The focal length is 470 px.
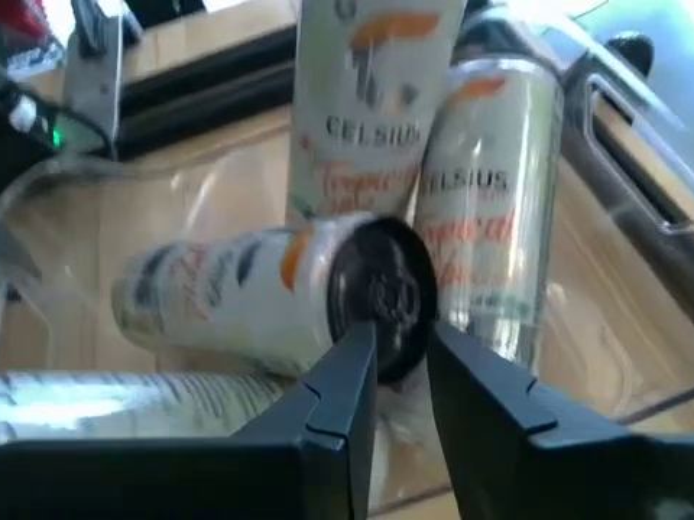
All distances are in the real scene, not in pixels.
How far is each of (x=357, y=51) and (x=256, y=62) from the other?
289 millimetres

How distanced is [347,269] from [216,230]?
0.713 ft

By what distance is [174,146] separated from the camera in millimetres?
373

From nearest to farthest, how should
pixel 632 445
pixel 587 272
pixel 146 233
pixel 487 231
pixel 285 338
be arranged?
1. pixel 632 445
2. pixel 285 338
3. pixel 487 231
4. pixel 587 272
5. pixel 146 233

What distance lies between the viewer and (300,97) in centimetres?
14.4

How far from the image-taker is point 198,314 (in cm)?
14.9

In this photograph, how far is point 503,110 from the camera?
0.519ft

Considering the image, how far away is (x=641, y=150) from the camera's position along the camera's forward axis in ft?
0.883

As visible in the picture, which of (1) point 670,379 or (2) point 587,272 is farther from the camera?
(2) point 587,272

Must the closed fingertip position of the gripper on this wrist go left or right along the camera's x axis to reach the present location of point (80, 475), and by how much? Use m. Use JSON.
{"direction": "left", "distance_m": 0.035}

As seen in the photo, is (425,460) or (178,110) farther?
(178,110)

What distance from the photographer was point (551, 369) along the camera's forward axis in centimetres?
22.3

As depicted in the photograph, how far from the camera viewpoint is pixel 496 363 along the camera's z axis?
0.265ft

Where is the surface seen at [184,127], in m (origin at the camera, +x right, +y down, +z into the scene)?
(-0.126, -0.102, 0.366)

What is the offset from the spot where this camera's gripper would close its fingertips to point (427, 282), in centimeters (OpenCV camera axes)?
(0.8, -1.2, 1.9)

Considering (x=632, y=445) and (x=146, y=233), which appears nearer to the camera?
(x=632, y=445)

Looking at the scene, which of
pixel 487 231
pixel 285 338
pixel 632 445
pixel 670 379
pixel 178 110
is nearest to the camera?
pixel 632 445

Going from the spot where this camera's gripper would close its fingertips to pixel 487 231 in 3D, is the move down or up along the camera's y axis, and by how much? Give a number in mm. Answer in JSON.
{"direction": "up", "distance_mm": 27}

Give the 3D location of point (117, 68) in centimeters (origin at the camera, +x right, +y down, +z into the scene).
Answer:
(-19.4, -16.2, 40.1)

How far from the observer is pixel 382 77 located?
0.135 m

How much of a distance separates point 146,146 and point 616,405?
1.161 feet

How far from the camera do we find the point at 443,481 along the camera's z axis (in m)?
0.206

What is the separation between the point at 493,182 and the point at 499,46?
0.765 ft

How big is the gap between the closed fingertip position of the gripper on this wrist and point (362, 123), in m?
0.069

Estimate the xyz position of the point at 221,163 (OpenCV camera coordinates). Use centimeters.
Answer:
(-9.2, -7.1, 35.1)

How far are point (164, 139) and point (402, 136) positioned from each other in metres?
0.277

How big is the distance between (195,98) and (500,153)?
0.302m
